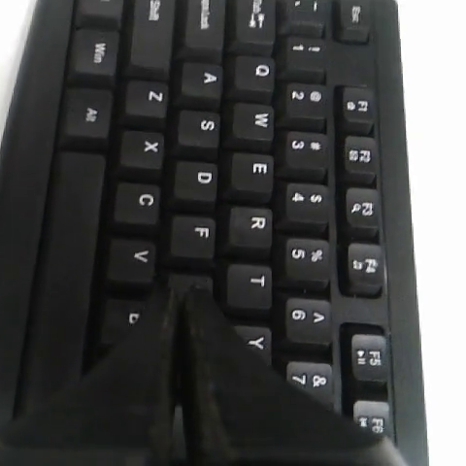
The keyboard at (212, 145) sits 7.5 cm from the gripper's fingertips.
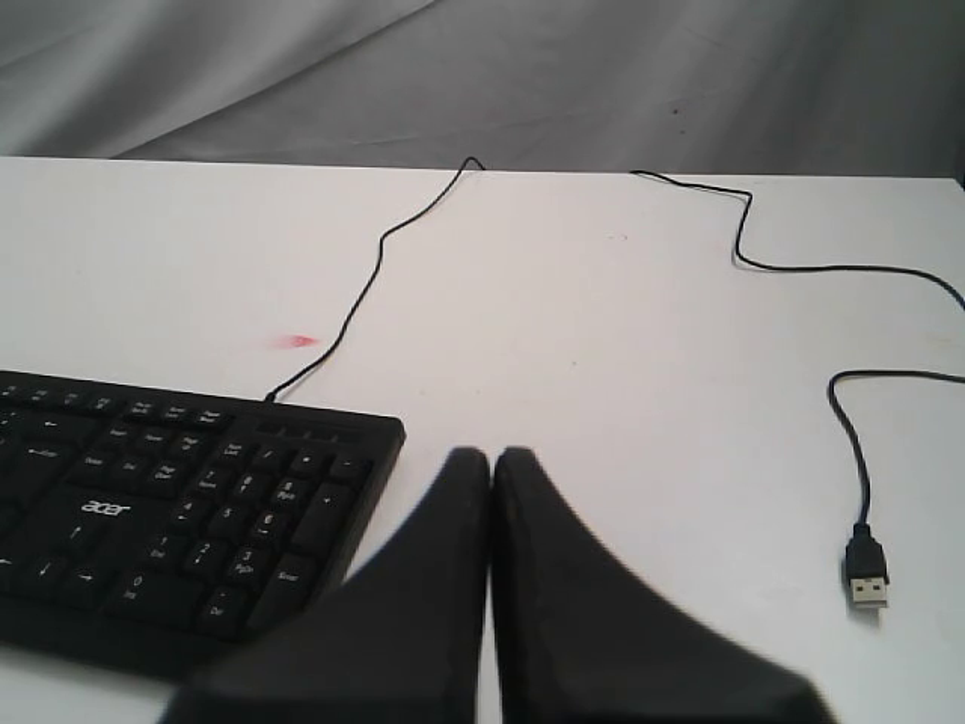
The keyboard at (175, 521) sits 24.3 cm from the gripper's fingertips.
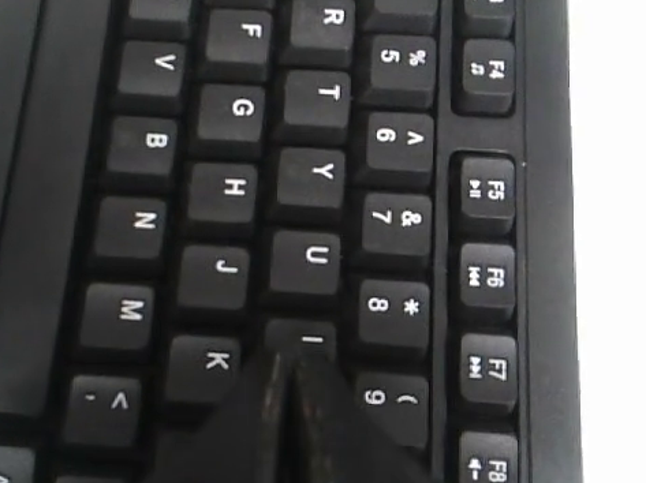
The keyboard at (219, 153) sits 6.5 cm from the gripper's fingertips.
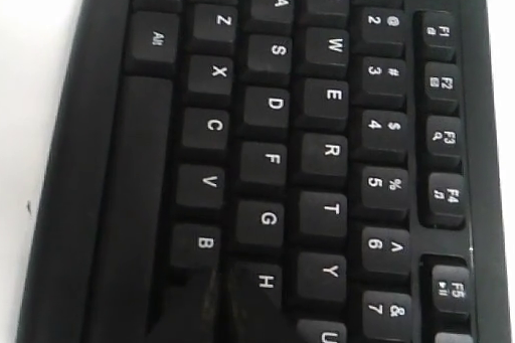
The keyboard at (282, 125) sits 7.1 cm from the gripper's fingertips.
